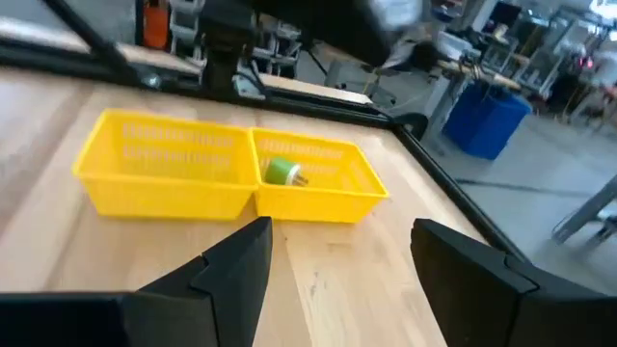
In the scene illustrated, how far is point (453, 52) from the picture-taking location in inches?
98.89

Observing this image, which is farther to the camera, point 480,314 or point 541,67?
point 541,67

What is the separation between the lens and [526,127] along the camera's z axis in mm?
4466

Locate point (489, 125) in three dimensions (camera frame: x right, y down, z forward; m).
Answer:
(1.624, -0.443, 2.817)

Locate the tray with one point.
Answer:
[232, 178]

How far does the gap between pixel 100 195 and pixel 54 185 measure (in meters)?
0.06

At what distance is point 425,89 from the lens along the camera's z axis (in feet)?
11.71

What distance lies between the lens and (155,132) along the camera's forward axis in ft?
1.15

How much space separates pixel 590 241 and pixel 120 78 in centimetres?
307.6

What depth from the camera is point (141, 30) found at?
7.015 feet

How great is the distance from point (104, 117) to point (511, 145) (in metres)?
4.19

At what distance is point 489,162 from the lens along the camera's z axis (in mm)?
2977

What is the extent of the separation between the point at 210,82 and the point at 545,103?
577.6 cm

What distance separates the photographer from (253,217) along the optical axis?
34.1 cm

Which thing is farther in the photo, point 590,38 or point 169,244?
point 590,38

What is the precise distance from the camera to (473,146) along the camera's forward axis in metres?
2.96

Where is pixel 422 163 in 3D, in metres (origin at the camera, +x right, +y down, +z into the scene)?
(0.206, -0.020, 0.573)

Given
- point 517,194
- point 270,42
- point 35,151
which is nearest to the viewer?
point 35,151
